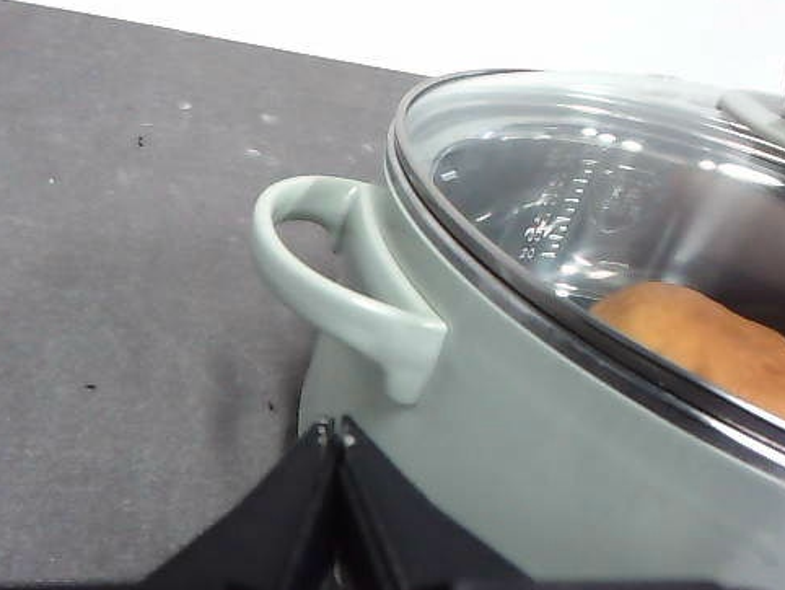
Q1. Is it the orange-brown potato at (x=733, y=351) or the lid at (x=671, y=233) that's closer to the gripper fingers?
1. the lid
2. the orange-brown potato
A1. 2.

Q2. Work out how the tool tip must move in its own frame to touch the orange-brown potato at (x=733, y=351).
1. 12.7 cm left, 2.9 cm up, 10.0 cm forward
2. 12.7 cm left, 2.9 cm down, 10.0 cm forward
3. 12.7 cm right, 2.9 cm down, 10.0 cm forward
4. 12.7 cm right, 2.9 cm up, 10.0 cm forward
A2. 3.

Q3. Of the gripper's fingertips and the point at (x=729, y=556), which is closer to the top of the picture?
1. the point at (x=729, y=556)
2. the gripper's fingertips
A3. 2.

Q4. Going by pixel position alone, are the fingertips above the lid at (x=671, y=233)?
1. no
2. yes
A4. 1.

